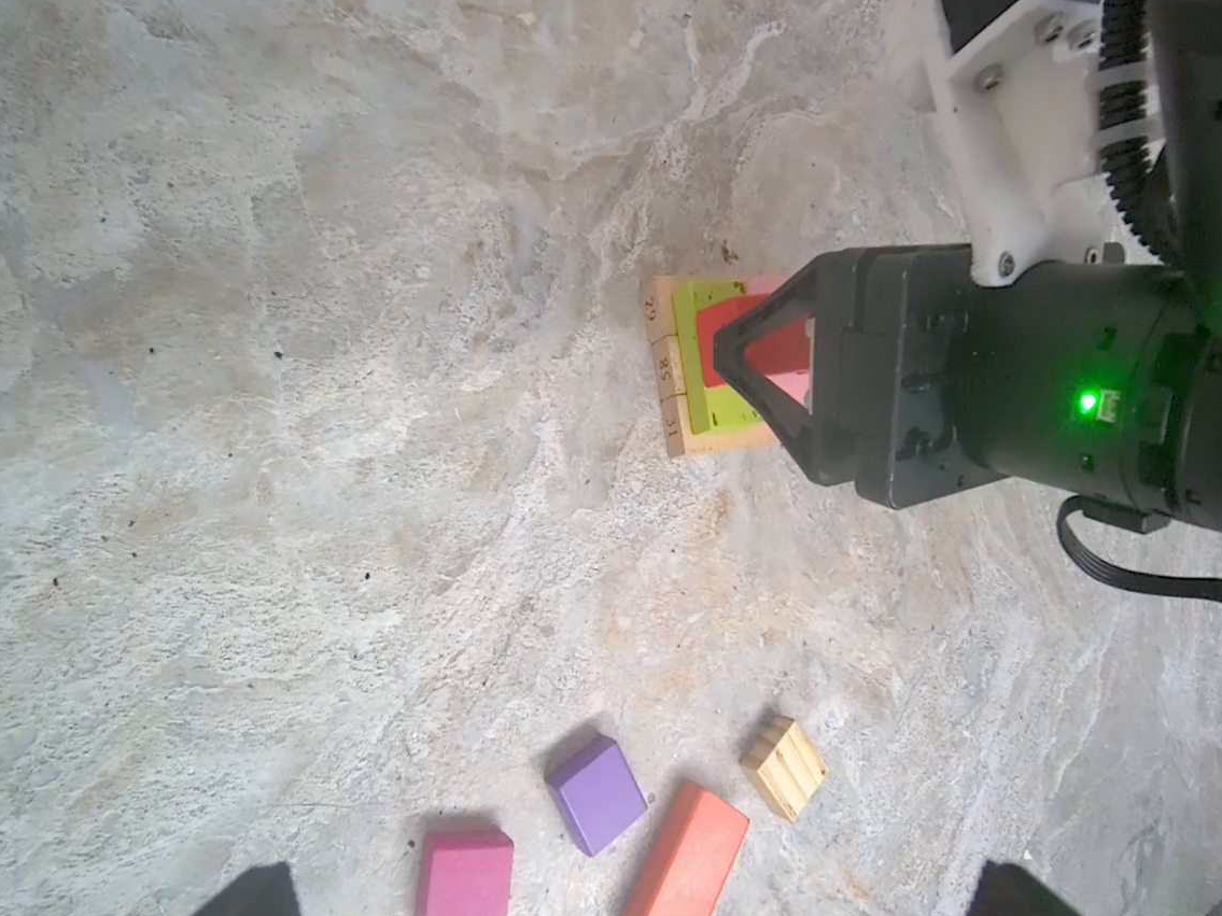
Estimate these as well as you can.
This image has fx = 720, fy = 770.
[request] Explaining to a person looking back at the camera: is the magenta cube at (x=465, y=865) on their left or right relative to the orange block at (x=694, y=853)?
[reply] Right
[request] After a left-right flip of the picture, where would the orange block at (x=694, y=853) sit relative to the magenta cube at (x=465, y=865): left or right?
[reply] Left
